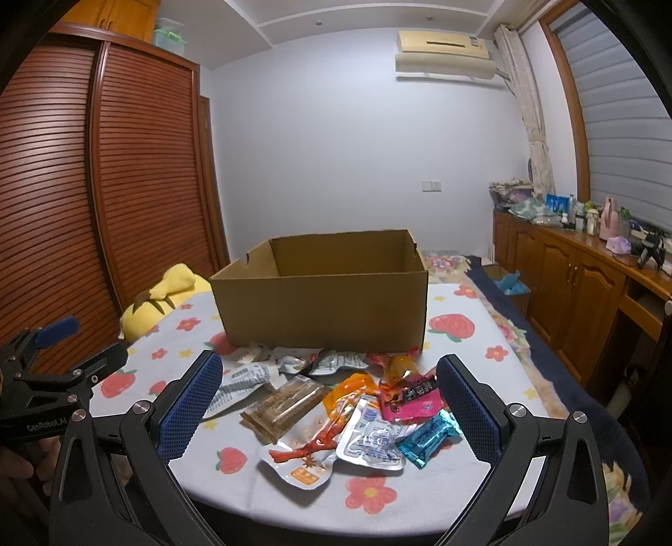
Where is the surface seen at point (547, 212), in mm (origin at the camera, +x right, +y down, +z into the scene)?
(1504, -451, 1266)

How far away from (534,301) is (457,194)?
1.11 metres

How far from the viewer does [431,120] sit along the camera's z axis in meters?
1.75

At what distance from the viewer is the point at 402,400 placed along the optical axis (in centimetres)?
24.5

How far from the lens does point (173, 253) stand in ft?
3.52

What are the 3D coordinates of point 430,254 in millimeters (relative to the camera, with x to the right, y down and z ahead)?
(912, -210, 2198)

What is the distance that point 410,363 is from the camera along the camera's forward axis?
0.902 ft

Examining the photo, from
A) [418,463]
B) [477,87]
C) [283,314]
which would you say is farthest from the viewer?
[477,87]

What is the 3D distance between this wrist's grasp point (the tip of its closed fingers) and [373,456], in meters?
0.14

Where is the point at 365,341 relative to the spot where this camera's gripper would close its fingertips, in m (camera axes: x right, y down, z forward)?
(0.048, 0.049, 0.214)

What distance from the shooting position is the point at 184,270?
824 mm

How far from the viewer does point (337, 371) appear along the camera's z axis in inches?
12.76

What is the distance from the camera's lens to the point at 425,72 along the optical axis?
1544 millimetres

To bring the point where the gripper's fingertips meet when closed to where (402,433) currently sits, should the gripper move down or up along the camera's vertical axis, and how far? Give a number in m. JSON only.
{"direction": "down", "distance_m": 0.113}

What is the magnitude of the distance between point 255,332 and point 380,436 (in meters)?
0.24

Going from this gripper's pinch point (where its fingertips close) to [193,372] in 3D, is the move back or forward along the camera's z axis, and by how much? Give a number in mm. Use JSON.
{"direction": "back", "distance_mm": 45}

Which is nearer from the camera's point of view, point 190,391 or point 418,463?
point 190,391

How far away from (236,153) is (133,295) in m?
1.81

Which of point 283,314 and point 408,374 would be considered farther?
point 283,314

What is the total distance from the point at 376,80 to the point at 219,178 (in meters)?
1.72

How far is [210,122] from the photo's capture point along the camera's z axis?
2013 millimetres

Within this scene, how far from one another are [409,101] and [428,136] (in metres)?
0.34

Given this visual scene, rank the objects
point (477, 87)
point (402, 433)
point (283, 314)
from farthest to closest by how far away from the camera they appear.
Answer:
1. point (477, 87)
2. point (283, 314)
3. point (402, 433)

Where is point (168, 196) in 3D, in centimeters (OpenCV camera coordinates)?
(-76.7, -39.0, 101.7)

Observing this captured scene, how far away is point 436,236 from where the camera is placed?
6.969 feet

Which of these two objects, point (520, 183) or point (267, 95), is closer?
point (520, 183)

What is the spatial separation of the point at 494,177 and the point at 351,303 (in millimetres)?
2246
